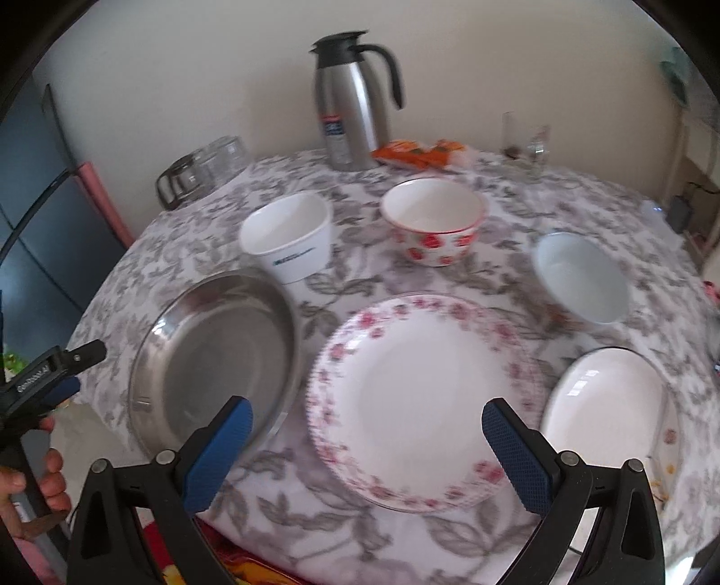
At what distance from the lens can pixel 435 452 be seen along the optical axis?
0.186 metres

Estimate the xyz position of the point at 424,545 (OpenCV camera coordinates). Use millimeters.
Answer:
(43, 166, 147)

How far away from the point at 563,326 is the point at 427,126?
49.7 centimetres

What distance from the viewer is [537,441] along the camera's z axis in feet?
0.224

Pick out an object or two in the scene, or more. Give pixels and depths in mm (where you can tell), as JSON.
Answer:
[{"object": "white tapered bowl", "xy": [288, 239]}, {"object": "table", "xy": [315, 531], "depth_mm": 163}, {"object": "floral plate", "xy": [414, 401], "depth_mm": 213}, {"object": "strawberry bowl", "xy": [434, 221], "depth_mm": 324}, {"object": "pale blue bowl", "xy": [581, 279], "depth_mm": 224}, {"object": "white oval dish", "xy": [603, 405]}]

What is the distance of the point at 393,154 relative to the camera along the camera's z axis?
1.368 ft

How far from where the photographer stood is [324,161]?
51.8 cm

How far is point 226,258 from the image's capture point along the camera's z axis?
0.373m

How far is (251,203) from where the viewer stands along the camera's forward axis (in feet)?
1.519

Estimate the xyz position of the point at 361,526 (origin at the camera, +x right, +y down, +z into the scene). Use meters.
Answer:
(-0.003, 0.155, 0.163)

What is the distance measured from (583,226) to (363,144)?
1.269 feet

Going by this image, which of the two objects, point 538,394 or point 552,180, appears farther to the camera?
point 552,180

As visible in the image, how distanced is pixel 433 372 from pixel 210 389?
0.224 m

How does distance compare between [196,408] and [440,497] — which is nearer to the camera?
[440,497]

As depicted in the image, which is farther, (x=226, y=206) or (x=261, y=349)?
(x=226, y=206)

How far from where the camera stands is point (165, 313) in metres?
0.285

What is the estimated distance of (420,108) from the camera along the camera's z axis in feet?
1.482
